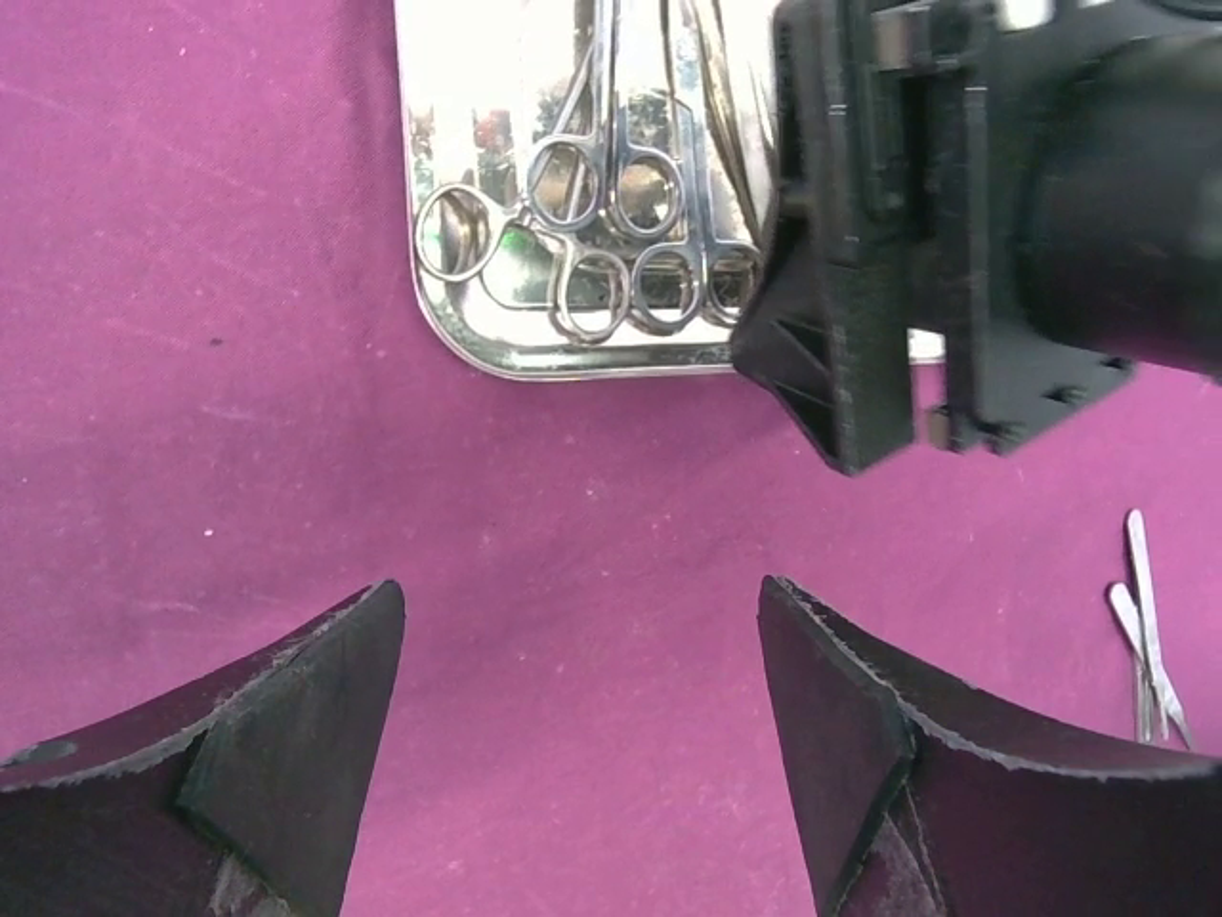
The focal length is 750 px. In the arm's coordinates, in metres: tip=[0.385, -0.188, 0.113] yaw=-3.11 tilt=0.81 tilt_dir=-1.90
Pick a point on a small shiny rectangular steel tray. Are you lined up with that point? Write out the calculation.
Small shiny rectangular steel tray: at (489, 71)
Going straight down, the gripper lands at: (487, 513)
Offset right in the picture ≈ 0.001 m
Offset up in the picture ≈ 0.133 m
Picture right, in the arm's axes = (cos(yaw), sin(yaw)) = (cos(-3.11), sin(-3.11)) = (-1.000, -0.032)
Picture up, in the arm's axes = (-sin(yaw), cos(yaw)) = (0.032, -1.000)
Move = offset right · picture right + offset up · picture up = 0.001 · (-1.000, -0.032) + 0.133 · (0.032, -1.000) = (0.003, -0.133) m
Goal = tip + move = (0.385, -0.188) + (0.003, -0.133) = (0.388, -0.321) m
Distance to move = √(0.003² + (-0.133)²) = 0.133 m
Lined up (within 0.02 m)? 0.133 ≥ 0.02, so no
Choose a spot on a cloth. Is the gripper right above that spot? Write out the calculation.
Cloth: at (249, 438)
Going straight down, the gripper lands at: (487, 513)
Offset right in the picture ≈ -0.067 m
Offset up in the picture ≈ 0.024 m
Picture right, in the arm's axes = (cos(yaw), sin(yaw)) = (cos(-3.11), sin(-3.11)) = (-1.000, -0.032)
Picture up, in the arm's axes = (-sin(yaw), cos(yaw)) = (0.032, -1.000)
Move = offset right · picture right + offset up · picture up = -0.067 · (-1.000, -0.032) + 0.024 · (0.032, -1.000) = (0.068, -0.022) m
Goal = tip + move = (0.385, -0.188) + (0.068, -0.022) = (0.453, -0.210) m
Distance to move = √(0.068² + (-0.022)²) = 0.071 m
Lined up (within 0.02 m)? 0.071 ≥ 0.02, so no
